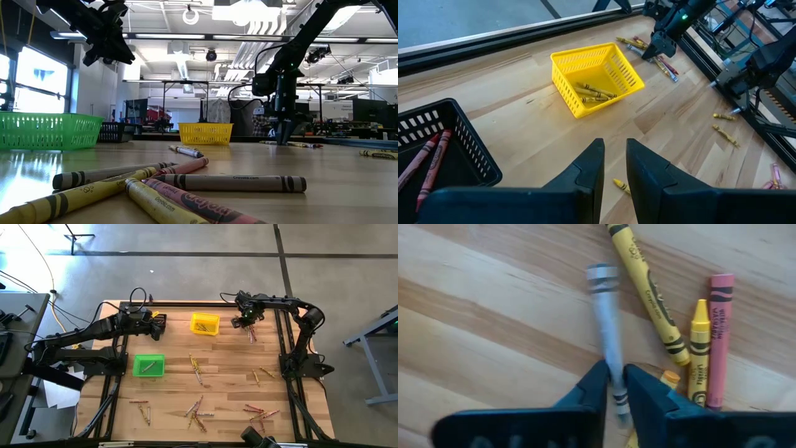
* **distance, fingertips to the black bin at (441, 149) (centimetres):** 23.7
